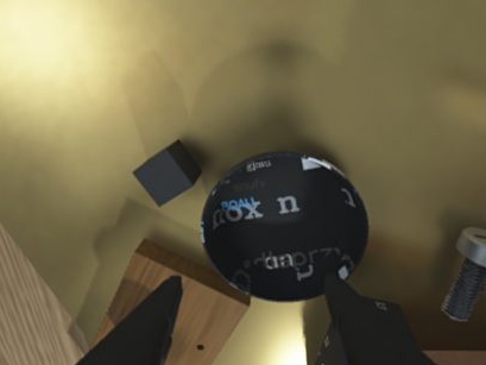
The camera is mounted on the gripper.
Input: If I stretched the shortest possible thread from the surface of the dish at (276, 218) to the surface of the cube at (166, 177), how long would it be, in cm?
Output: 1 cm.
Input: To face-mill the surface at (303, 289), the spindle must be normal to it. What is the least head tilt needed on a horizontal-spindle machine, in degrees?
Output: 8°.
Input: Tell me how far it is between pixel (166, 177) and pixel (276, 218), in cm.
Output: 7 cm.
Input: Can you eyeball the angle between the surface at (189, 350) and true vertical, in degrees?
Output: 90°.
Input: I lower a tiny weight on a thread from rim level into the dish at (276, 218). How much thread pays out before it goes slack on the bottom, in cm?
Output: 2 cm.
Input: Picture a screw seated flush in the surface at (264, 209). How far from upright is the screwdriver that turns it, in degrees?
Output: 0°.
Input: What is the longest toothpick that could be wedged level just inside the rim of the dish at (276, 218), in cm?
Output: 9 cm.
